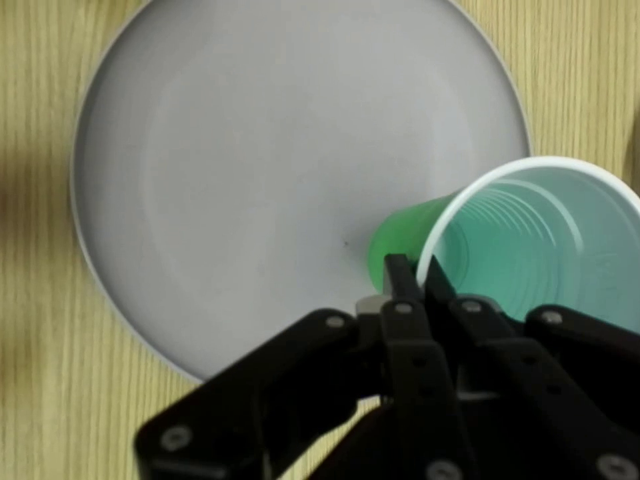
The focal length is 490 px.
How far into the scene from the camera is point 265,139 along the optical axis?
11.40 inches

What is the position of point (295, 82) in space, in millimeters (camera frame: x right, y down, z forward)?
(-15, -94, 291)

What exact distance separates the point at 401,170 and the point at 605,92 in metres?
0.146

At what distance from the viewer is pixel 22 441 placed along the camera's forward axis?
279mm

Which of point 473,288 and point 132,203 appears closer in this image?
point 473,288

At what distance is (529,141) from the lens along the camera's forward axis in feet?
0.988

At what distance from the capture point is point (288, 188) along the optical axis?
0.292 metres

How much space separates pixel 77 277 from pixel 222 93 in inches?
5.34

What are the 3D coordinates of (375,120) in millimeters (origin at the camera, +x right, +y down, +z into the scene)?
(33, -73, 297)

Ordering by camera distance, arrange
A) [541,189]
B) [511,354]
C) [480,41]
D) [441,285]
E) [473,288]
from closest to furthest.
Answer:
[511,354], [441,285], [541,189], [473,288], [480,41]

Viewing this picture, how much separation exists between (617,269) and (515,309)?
0.189 ft

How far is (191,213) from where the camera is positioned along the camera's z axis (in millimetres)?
285

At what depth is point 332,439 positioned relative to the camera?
28.6 cm

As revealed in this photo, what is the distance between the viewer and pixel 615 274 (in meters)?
0.171

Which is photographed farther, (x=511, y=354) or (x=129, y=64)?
(x=129, y=64)

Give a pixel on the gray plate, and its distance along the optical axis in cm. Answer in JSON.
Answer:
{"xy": [265, 147], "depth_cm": 29.0}

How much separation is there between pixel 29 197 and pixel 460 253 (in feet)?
0.800

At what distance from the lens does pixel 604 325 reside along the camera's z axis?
12.0 cm
